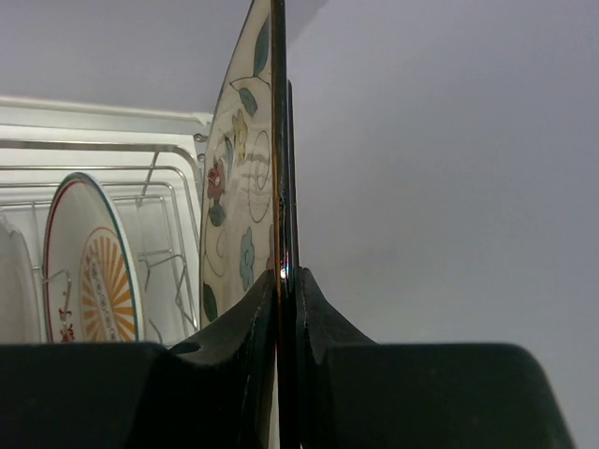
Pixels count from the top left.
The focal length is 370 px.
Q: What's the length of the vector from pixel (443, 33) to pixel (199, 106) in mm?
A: about 332mm
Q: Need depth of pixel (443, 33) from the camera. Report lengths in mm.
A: about 249mm
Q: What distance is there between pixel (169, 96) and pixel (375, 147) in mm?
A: about 278mm
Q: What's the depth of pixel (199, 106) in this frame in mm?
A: about 486mm
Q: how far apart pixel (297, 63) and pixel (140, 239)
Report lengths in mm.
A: about 255mm
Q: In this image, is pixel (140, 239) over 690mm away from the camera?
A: no
